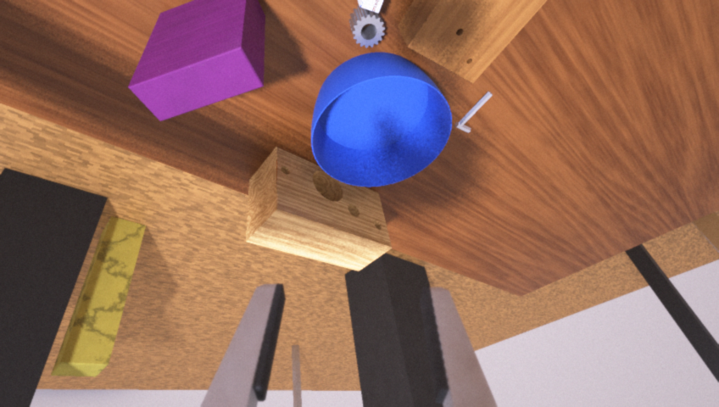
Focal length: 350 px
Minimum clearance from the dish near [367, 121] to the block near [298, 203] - 3.5 cm
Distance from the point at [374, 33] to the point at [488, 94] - 15.5 cm
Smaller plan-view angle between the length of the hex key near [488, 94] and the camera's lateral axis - 58°
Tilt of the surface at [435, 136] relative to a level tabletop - 82°
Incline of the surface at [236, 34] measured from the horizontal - 90°
